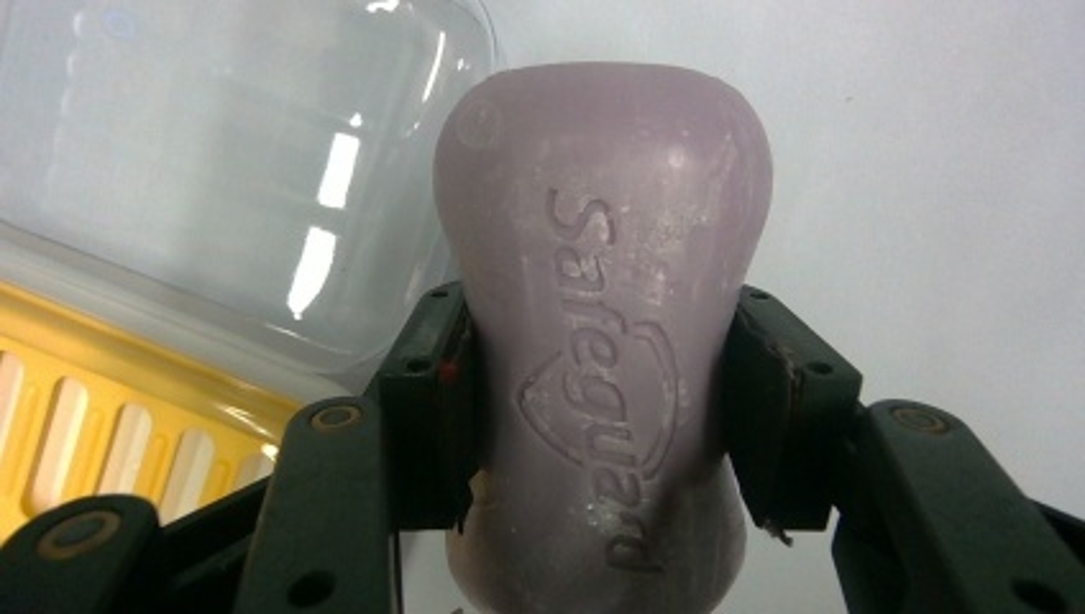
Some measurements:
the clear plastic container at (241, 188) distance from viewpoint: 143 millimetres.
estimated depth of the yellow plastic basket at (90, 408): 145 millimetres.
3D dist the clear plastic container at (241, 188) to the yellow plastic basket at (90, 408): 71 millimetres.
